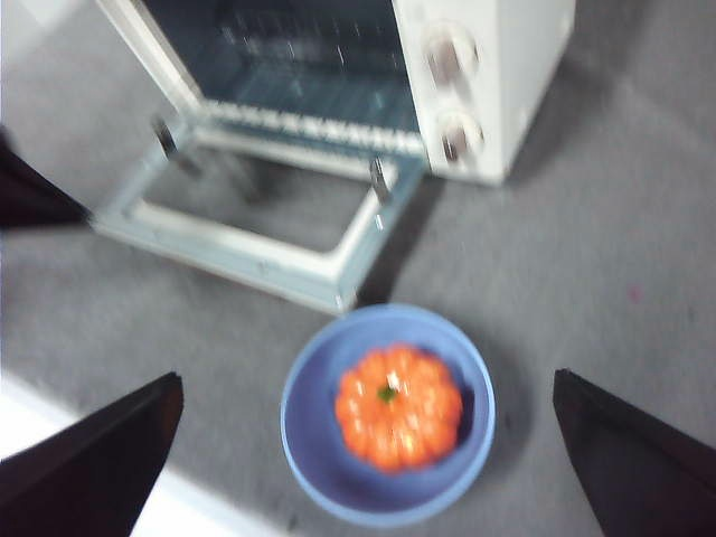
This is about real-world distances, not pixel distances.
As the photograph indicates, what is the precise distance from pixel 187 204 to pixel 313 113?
163mm

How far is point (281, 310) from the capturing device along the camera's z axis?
0.435 meters

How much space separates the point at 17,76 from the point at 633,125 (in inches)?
33.31

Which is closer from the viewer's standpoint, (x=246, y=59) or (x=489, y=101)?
(x=489, y=101)

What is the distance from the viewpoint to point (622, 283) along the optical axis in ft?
1.225

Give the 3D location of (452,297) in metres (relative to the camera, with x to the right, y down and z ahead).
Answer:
(0.068, 0.024, 0.401)

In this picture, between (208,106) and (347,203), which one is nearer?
(347,203)

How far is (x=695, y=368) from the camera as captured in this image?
0.332 meters

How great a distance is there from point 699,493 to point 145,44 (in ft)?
1.739

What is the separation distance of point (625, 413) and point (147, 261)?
486mm

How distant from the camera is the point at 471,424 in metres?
0.326

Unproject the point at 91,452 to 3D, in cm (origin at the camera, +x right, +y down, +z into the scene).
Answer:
(-4.8, 3.3, 8.9)

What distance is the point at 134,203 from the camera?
19.32 inches

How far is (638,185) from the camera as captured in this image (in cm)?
41.1

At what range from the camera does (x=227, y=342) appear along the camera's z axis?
0.430m

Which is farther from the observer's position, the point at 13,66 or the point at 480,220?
the point at 13,66

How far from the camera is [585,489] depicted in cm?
10.8

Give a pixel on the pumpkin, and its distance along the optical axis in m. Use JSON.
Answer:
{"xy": [396, 406], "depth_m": 0.311}
